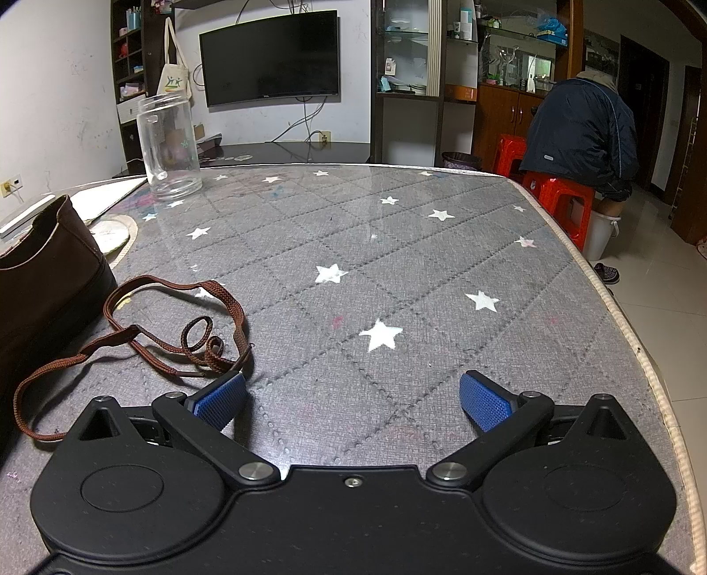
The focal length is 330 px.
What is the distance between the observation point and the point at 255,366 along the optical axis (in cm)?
15.8

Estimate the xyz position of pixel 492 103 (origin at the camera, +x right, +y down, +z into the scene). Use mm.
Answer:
(893, -1227, 1745)

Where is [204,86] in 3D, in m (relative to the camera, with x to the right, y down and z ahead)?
(-1.130, -1.578, 1.970)

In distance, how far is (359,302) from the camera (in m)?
0.198

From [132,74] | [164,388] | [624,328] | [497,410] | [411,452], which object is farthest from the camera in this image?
[132,74]

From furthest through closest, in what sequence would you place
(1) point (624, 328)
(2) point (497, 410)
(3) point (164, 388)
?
(1) point (624, 328), (3) point (164, 388), (2) point (497, 410)

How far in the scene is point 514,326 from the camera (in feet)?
0.591

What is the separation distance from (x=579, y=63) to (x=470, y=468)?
104.39 inches

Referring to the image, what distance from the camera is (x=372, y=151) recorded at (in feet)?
5.980

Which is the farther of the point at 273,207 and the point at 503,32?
the point at 503,32

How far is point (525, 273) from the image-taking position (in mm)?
225

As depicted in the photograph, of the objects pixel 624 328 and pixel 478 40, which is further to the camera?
pixel 478 40

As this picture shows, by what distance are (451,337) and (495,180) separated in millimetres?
328

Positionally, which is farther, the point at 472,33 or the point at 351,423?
the point at 472,33

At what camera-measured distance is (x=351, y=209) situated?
0.312 m

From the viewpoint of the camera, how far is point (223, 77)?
6.299 feet

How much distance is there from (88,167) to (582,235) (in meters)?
3.183

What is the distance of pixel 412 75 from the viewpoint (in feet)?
5.081

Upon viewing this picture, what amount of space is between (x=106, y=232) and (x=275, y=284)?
244mm

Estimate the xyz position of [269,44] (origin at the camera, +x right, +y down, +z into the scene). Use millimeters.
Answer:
(-574, -1706, 1747)

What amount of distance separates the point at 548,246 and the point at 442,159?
6.106ft

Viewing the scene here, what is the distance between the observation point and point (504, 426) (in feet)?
0.228

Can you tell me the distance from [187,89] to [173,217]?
250.2 cm
